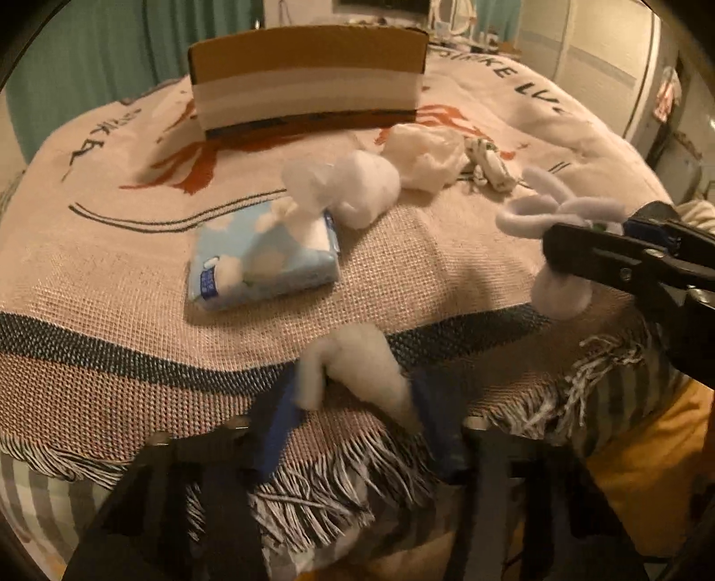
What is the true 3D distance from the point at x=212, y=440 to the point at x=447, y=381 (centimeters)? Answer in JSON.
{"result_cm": 9.5}
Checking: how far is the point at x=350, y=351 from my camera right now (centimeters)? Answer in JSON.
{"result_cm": 10.7}
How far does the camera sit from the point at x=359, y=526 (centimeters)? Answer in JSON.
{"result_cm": 8.0}
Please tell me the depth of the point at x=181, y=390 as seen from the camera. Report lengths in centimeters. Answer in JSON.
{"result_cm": 8.8}
